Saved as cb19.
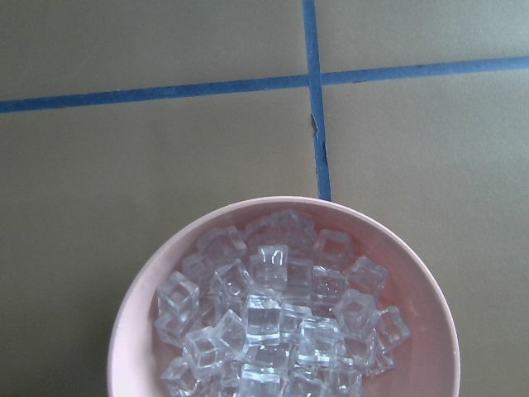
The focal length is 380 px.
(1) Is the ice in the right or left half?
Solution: right
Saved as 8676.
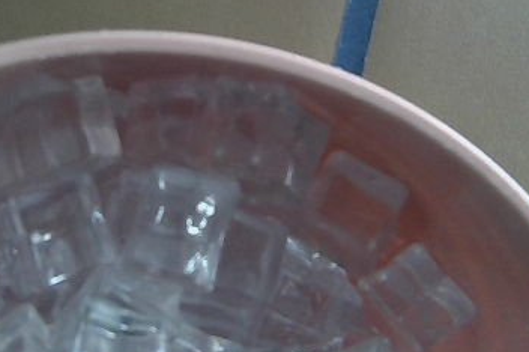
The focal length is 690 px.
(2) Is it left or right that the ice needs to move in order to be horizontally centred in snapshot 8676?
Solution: left
